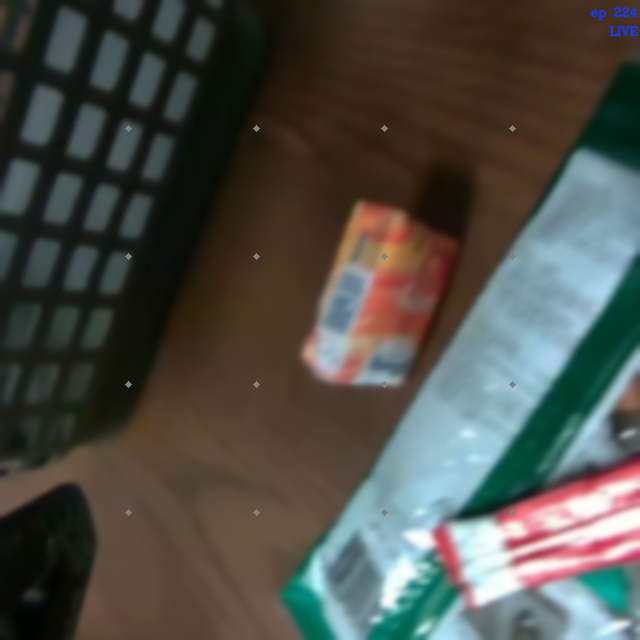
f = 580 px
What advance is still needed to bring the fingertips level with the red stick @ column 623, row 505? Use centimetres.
7.5 centimetres along the approach axis.

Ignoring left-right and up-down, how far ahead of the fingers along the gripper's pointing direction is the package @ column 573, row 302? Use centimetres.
13.2 centimetres.

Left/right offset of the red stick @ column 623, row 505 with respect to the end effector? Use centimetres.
Roughly 8.2 centimetres to the right.

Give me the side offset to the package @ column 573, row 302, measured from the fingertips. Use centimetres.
7.6 centimetres to the right.

